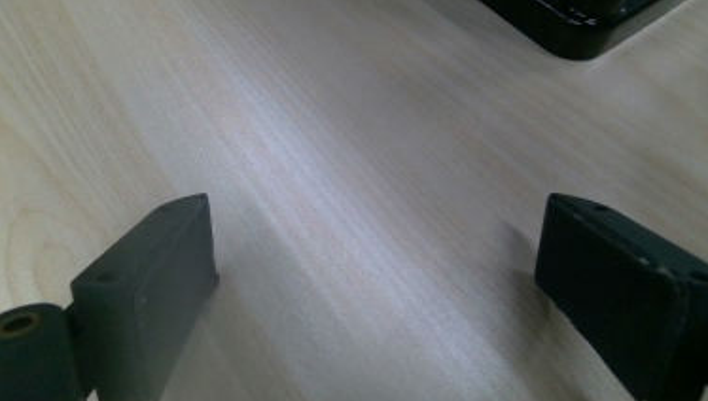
> Is distance camera to pixel (239, 250) smaller than 5 cm? Answer in JSON.
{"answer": false}
> how far away is pixel (27, 17) from pixel (680, 367)
Answer in centimetres. Roughly is fine. Answer in JSON.
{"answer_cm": 21}
> Is pixel (233, 265) farther from the camera than pixel (27, 17)? Answer in JSON.
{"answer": false}
> Depth to pixel (360, 396), please. Answer in centimetres. Roughly is fine. Answer in JSON.
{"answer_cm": 9}
> Is it the case that pixel (680, 367) lies farther from the camera than pixel (89, 159)? Answer in JSON.
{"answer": false}
> Give me the range from the camera to pixel (207, 8). Answer in centimetres. Roughly is fine. Answer in JSON.
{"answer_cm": 15}
> What is the true 3D distance from pixel (233, 265) to pixel (360, 396)? Answer in centimetres. Roughly is fine. Answer in JSON.
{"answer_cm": 4}
